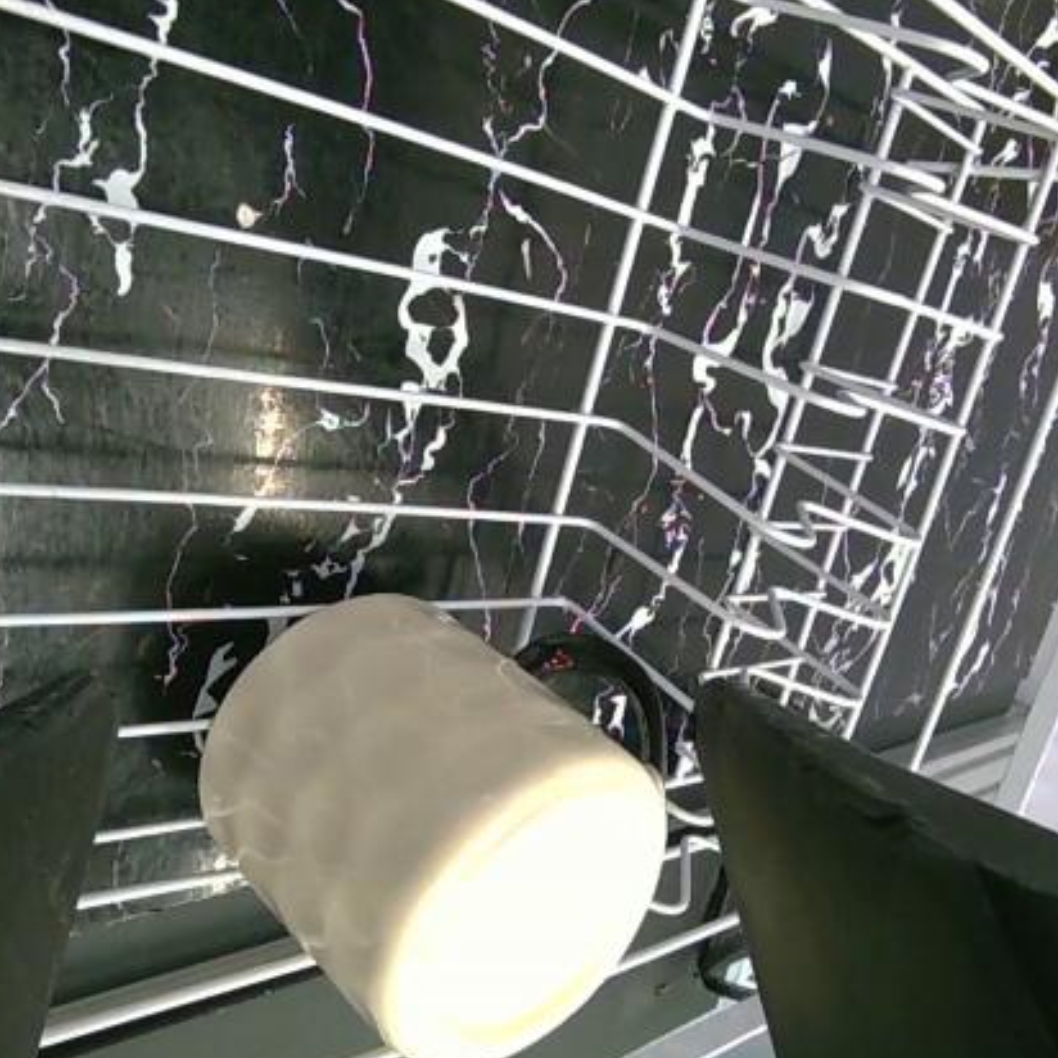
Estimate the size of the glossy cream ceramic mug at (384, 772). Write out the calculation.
Real size ≈ 11.2 cm
Edges: (264, 652), (596, 984)
Size in pixels = √((596 − 264)² + (984 − 652)²) = 470 px
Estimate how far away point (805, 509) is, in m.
0.410
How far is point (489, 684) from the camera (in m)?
0.226
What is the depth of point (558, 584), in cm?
34.9
